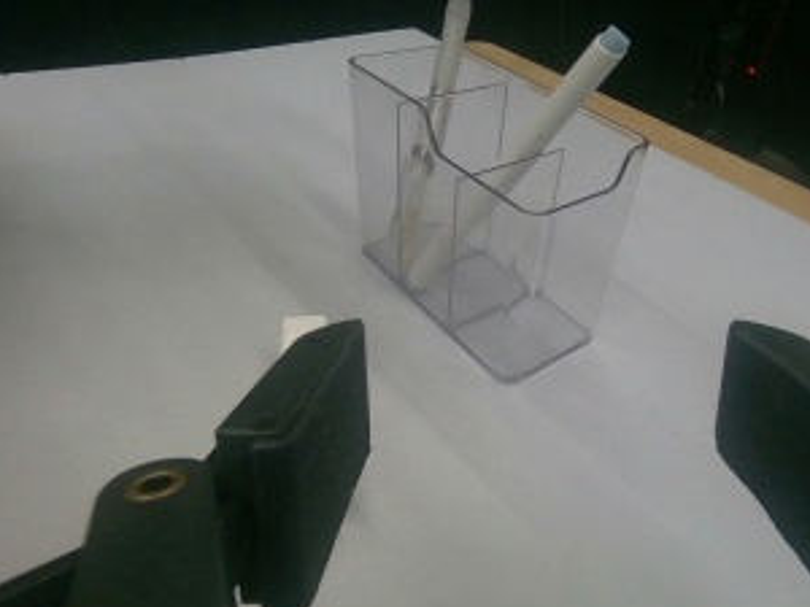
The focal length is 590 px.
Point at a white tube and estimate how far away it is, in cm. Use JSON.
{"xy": [606, 49], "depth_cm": 22.2}
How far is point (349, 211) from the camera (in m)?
0.356
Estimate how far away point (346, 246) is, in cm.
32.9
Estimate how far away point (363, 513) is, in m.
0.205
